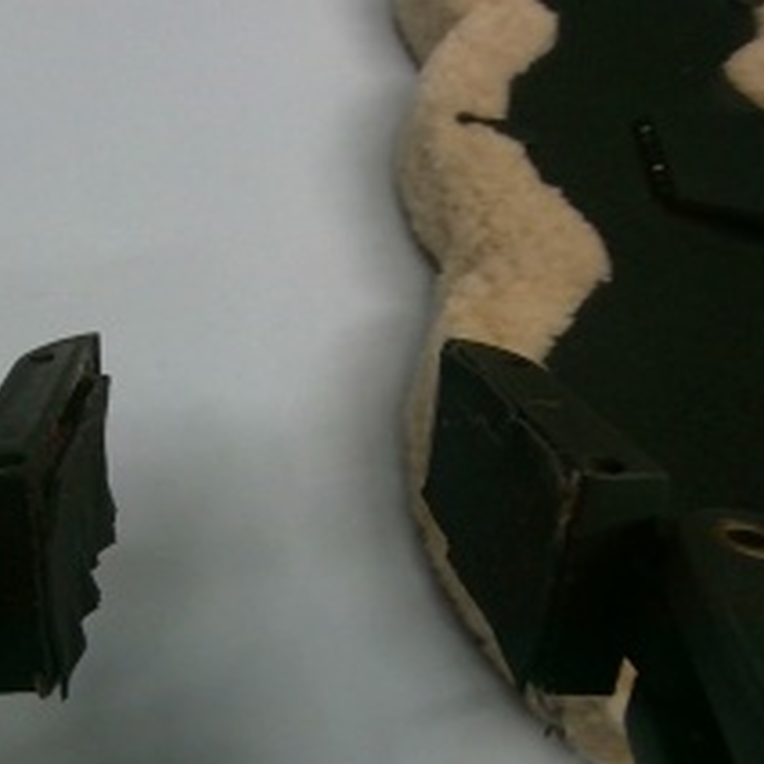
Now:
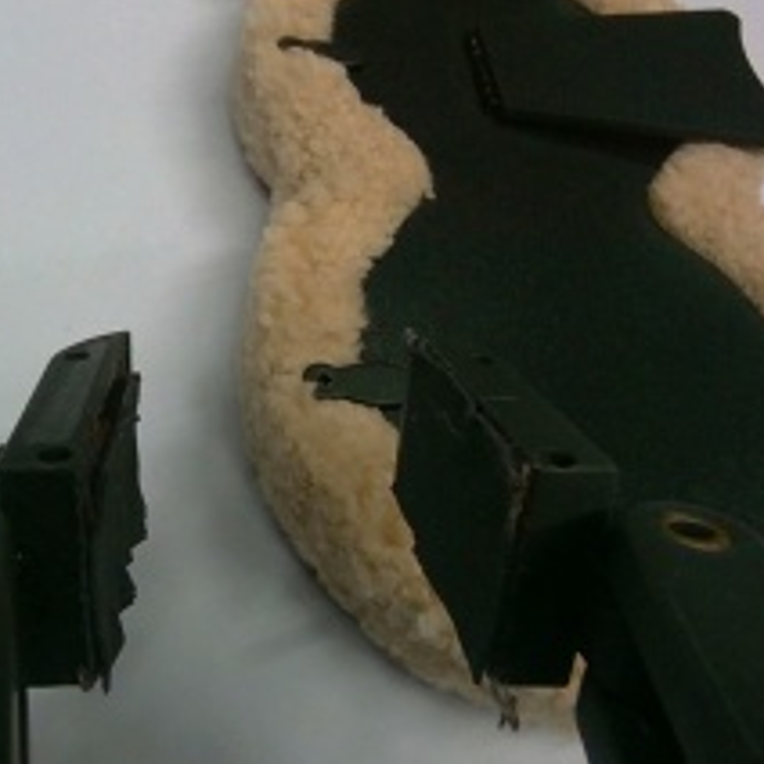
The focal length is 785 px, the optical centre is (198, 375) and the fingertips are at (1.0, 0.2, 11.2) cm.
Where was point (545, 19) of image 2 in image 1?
[715, 112]
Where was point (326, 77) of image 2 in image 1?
[505, 155]
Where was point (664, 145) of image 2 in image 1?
out of view
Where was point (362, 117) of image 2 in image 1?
[541, 196]
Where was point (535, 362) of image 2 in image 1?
[714, 453]
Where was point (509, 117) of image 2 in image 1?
[683, 206]
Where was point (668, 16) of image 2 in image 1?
out of view
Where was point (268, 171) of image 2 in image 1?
[438, 240]
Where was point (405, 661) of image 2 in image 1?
[575, 740]
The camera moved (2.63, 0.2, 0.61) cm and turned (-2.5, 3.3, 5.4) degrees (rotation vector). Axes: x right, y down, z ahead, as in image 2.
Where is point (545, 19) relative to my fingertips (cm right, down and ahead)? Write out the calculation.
Match in image 1: (715, 112)
Lens distortion: small
Corrected for the turn = (715, 112) rotated by (2.5, -3.3, -5.4) degrees = (633, 38)
Disparity in x = 633 - 545 = 88 px
Pixels from centre = 633 - 198 = 435 px
Depth = (focal length × move right - pixels from centre × move ahead) / disparity = (785 × 2.63 - 435 × 0.61) / 88 = (2064.55 - 265.35) / 88 = 1799.2 / 88 = 20.4 cm
Right of the camera ≈ 9.2 cm
Down from the camera ≈ -9.4 cm
From the fingertips = (right, down, depth) - fingertips = (9.2, -9.4, 20.4) - (1.0, 0.2, 11.2) = (8.2, -9.6, 9.2) cm
Would closing now pinch that exact spot? no
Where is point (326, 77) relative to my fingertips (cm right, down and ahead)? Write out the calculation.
Match in image 1: (505, 155)
Lens distortion: small
Corrected for the turn = (505, 155) rotated by (2.5, -3.3, -5.4) degrees = (435, 97)
Disparity in x = 435 - 326 = 109 px
Pixels from centre = 435 - 198 = 237 px
Depth = (focal length × move right - pixels from centre × move ahead) / disparity = (785 × 2.63 - 237 × 0.61) / 109 = (2064.55 - 144.57) / 109 = 1919.98 / 109 = 17.6 cm
Right of the camera = (x - centre x) × depth / focal length = (326 - 198) × 17.6 / 785 = 2.9 cm
Down from the camera = (y - centre y) × depth / focal length = (77 - 375) × 17.6 / 785 = -6.7 cm
From the fingertips = (right, down, depth) - fingertips = (2.9, -6.7, 17.6) - (1.0, 0.2, 11.2) = (1.9, -6.9, 6.4) cm
Would closing now pinch that exact spot? no
